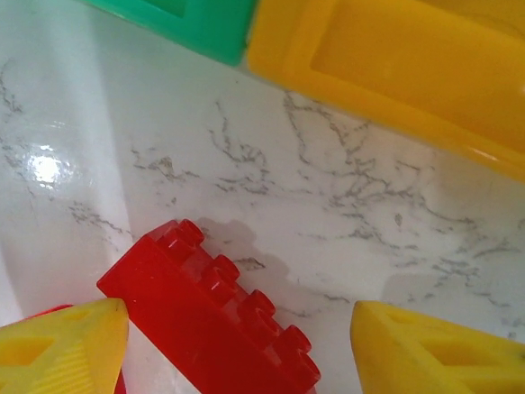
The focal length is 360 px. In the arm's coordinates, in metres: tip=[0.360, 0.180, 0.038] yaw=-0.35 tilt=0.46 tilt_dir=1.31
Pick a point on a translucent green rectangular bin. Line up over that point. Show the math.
Translucent green rectangular bin: pixel (195, 2)
Spot straight below the gripper: (238, 317)
Gap right in the image: about -0.010 m
Gap up in the image: about 0.076 m
Image right, in the arm's axes = (cos(yaw), sin(yaw)) = (cos(-0.35), sin(-0.35)) = (0.939, -0.343)
Image up, in the arm's axes = (-sin(yaw), cos(yaw)) = (0.343, 0.939)
Move = gap right * image right + gap up * image up = -0.010 * (0.939, -0.343) + 0.076 * (0.343, 0.939) = (0.017, 0.075) m
Goal = tip + move = (0.360, 0.180) + (0.017, 0.075) = (0.377, 0.255) m
Distance to move = sqrt(0.017^2 + 0.075^2) = 0.077 m
Lined up already (within 0.02 m)? 0.077 >= 0.02, so no
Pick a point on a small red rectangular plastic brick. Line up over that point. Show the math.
Small red rectangular plastic brick: pixel (215, 330)
Spot straight below the gripper: (238, 317)
Gap right in the image: about -0.007 m
Gap up in the image: about -0.002 m
Image right, in the arm's axes = (cos(yaw), sin(yaw)) = (cos(-0.35), sin(-0.35)) = (0.939, -0.343)
Image up, in the arm's axes = (-sin(yaw), cos(yaw)) = (0.343, 0.939)
Move = gap right * image right + gap up * image up = -0.007 * (0.939, -0.343) + (-0.002) * (0.343, 0.939) = (-0.007, 0.001) m
Goal = tip + move = (0.360, 0.180) + (-0.007, 0.001) = (0.353, 0.181) m
Distance to move = sqrt((-0.007)^2 + 0.001^2) = 0.007 m
Lined up already (within 0.02 m)? 0.007 < 0.02, so yes
